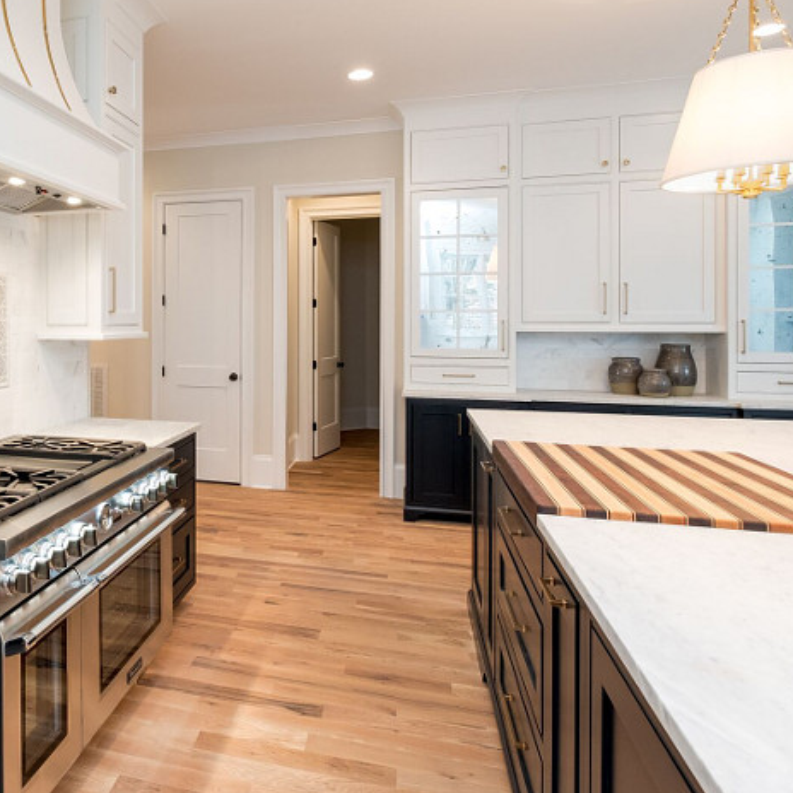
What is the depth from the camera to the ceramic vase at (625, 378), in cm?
365.8
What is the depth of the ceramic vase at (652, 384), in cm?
352.5
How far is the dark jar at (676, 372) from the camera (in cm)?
356.2
